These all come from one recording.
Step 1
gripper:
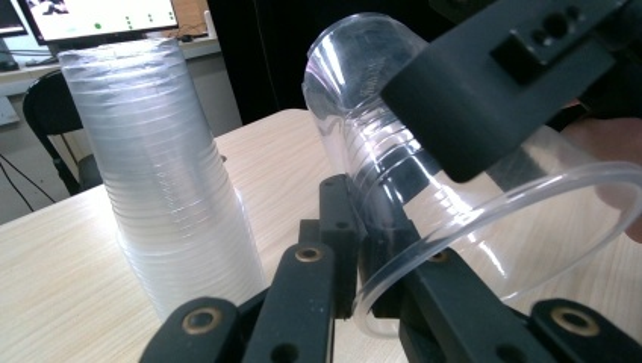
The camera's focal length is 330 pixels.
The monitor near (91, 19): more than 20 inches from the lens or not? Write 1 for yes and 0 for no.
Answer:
1
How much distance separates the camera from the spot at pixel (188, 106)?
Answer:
roughly 6.2 inches
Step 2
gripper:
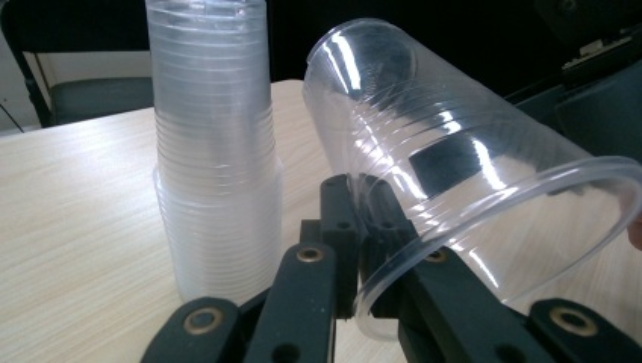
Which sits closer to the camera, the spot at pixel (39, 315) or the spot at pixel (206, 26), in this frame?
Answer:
the spot at pixel (206, 26)
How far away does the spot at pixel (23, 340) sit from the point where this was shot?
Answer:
roughly 7.4 inches
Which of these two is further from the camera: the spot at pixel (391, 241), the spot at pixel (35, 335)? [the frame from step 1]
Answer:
the spot at pixel (35, 335)
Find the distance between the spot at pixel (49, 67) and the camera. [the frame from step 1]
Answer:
roughly 43.1 inches
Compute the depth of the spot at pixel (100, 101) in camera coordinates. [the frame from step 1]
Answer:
roughly 5.4 inches
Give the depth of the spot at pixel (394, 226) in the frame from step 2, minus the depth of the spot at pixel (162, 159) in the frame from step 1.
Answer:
-3.0 inches
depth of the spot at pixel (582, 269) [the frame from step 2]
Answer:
roughly 11.0 inches
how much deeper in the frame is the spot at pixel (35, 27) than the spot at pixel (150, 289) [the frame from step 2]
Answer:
roughly 22.1 inches
